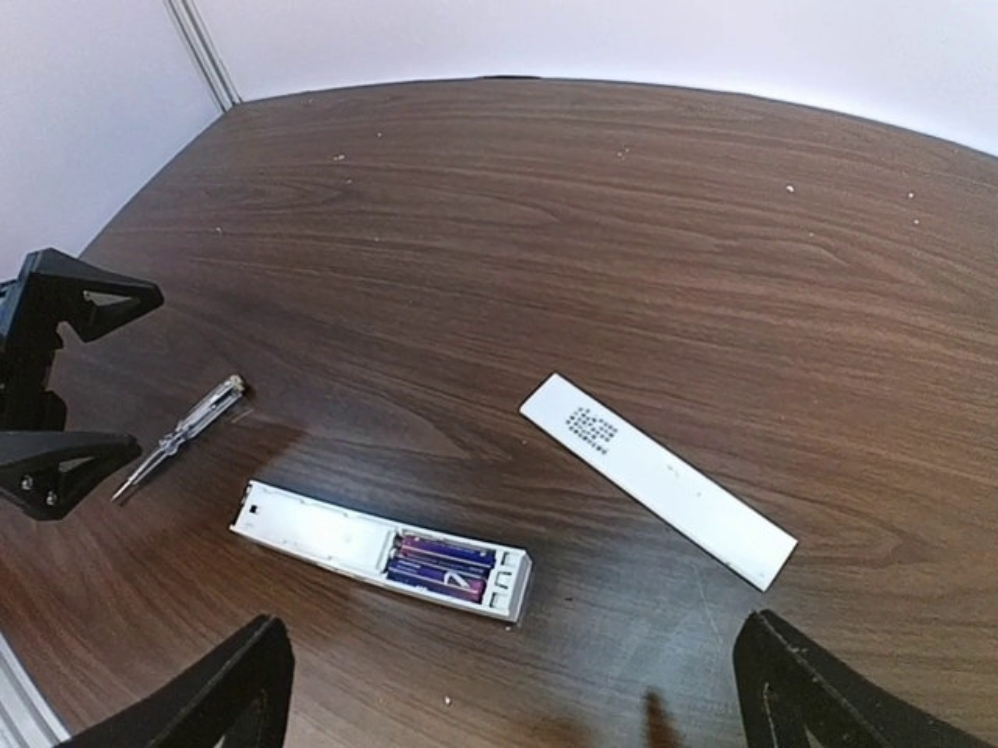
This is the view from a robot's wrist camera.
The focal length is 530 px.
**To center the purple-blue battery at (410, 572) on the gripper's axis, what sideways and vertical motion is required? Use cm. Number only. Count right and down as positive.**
[-4.3, 7.8]

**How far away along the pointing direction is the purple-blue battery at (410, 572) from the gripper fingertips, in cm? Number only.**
9.8

